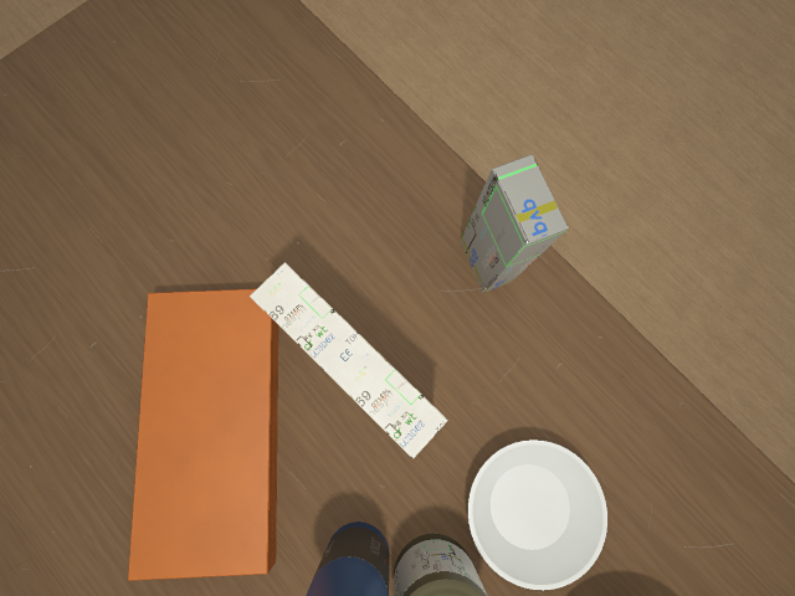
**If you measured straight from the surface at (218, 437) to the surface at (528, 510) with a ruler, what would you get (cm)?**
25

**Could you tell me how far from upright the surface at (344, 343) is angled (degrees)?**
90

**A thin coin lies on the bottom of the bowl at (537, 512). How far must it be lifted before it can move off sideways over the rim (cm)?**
2

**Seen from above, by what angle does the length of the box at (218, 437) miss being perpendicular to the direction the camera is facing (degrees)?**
88

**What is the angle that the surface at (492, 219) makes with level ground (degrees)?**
90

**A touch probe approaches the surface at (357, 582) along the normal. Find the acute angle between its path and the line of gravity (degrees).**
66

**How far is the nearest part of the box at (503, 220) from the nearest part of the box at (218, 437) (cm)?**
17

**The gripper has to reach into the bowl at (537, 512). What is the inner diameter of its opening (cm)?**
10

